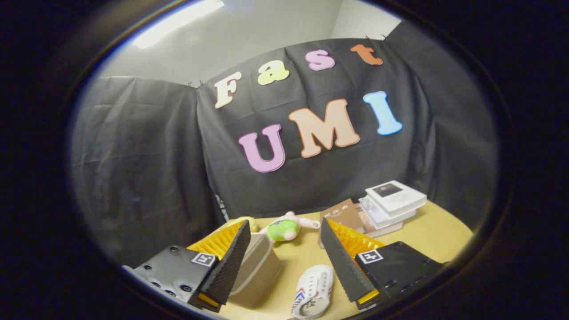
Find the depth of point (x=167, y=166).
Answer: About 691 mm
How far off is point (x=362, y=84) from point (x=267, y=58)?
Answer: About 773 mm
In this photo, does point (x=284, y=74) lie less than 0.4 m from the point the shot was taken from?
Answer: No
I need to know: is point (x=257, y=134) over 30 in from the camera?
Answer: Yes
